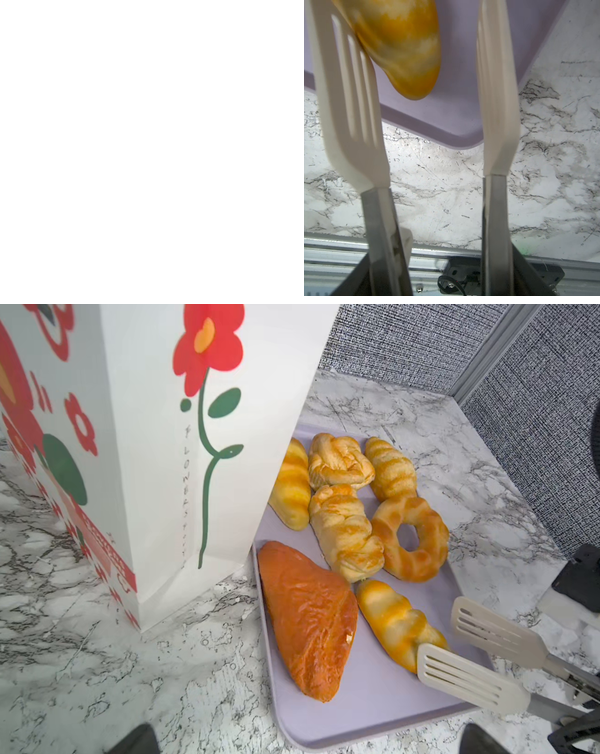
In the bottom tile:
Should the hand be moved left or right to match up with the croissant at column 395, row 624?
Going by the photo, right.
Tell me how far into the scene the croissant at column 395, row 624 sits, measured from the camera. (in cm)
The depth is 30.7 centimetres.
